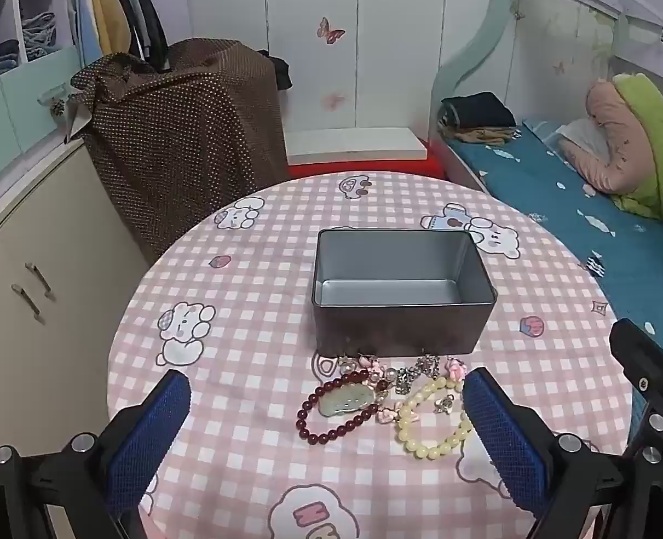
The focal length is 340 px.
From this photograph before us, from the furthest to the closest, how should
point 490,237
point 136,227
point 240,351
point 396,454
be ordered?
point 136,227 > point 490,237 > point 240,351 > point 396,454

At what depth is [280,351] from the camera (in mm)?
296

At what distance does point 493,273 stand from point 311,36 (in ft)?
4.622

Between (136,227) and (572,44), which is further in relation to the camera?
(572,44)

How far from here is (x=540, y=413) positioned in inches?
9.11

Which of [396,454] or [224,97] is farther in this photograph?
[224,97]

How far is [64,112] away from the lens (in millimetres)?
667

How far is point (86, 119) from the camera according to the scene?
0.709 m

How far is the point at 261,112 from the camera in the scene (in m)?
0.985

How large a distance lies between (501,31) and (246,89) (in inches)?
50.55

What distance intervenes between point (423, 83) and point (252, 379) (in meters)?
1.613

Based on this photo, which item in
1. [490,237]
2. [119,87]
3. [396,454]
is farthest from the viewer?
[119,87]

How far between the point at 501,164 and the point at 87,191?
146.8cm

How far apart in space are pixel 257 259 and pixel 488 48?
63.56 inches

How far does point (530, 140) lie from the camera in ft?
4.626

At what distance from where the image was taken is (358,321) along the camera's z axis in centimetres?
25.5

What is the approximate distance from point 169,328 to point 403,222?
311mm

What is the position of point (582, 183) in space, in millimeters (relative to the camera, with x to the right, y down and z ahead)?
(1081, -379, 1129)

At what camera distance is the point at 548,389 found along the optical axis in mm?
247

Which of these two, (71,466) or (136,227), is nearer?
(71,466)

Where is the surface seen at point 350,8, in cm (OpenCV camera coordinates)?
(8.3, -115.6, 117.1)

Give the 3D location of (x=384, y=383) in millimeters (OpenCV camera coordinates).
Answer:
(43, 91, 259)

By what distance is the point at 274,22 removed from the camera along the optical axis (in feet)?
3.917
